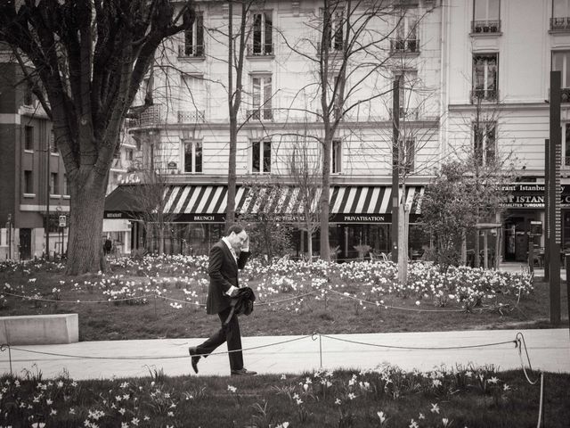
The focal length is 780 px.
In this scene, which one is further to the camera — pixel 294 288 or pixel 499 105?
pixel 499 105

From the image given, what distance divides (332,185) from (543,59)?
1208 centimetres

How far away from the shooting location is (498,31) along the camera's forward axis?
1531 inches

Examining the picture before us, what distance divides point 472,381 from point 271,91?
34159mm

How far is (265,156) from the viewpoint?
41.8 m

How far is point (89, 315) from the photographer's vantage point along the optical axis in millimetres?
15508

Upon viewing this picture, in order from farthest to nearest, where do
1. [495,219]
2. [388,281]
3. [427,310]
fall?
[495,219] → [388,281] → [427,310]

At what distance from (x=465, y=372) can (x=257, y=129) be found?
34.0m

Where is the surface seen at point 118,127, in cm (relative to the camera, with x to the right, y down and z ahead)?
(-430, -222, 2023)

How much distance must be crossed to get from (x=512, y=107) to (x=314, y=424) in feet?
112

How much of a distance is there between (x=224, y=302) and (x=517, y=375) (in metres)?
3.63

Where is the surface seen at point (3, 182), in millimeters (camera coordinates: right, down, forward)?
(-20328, -2280, 56375)

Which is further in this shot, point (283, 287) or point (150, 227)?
point (150, 227)

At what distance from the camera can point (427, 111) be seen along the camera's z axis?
3919 cm

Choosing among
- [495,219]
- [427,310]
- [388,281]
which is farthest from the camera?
[495,219]

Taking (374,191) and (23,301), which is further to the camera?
(374,191)

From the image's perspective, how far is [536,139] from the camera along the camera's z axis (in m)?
39.1

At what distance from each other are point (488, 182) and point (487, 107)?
6.38 m

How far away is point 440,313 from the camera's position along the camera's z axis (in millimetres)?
14898

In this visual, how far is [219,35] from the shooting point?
42.4 m

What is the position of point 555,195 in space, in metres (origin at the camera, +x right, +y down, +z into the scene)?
(4.78, -0.32, 13.81)

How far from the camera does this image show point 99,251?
20031mm

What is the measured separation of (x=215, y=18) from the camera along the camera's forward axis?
4128 cm
